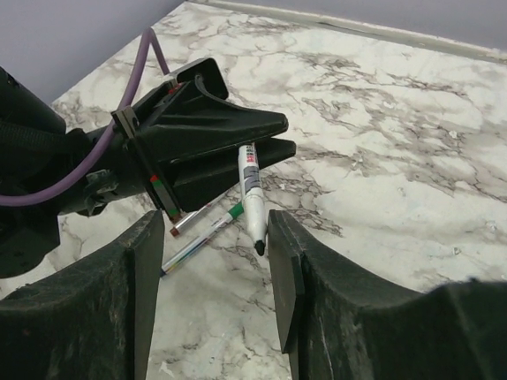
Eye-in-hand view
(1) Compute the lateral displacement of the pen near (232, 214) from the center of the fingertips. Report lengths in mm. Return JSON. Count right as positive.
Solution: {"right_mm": 7}
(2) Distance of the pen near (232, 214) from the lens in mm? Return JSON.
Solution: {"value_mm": 426}
